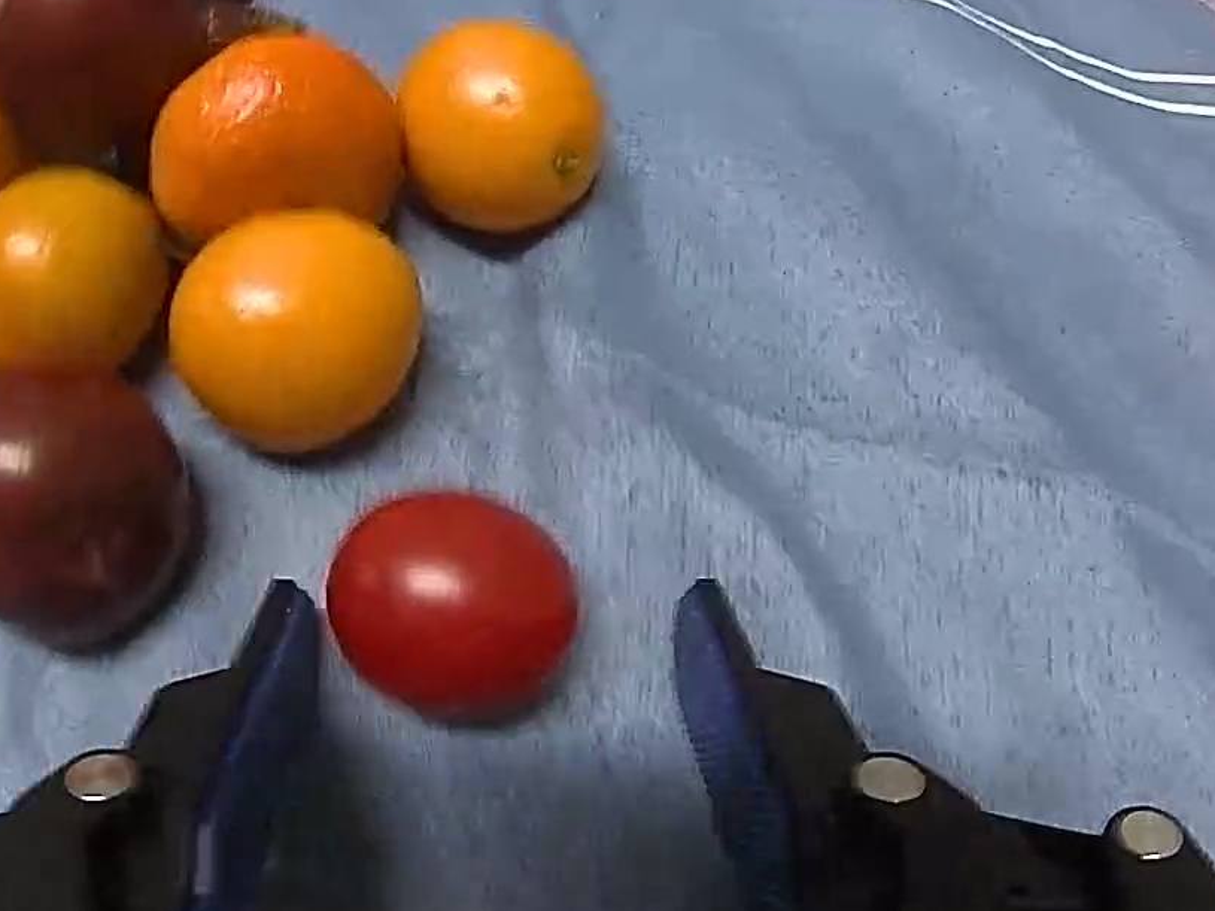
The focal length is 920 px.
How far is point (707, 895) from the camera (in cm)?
10.3
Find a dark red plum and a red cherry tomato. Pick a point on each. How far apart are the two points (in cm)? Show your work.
Dark red plum: pixel (58, 501), depth ≈ 10.1 cm
Red cherry tomato: pixel (453, 603), depth ≈ 10.3 cm
Difference in the image plane ≈ 4.9 cm
Depth difference = 10.3 − 10.1 = 0.2 cm
Distance = √(difference in the image plane² + depth difference²) = √(4.9² + 0.2²) = 4.9 cm
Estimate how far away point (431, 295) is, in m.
0.16
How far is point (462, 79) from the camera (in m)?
0.15
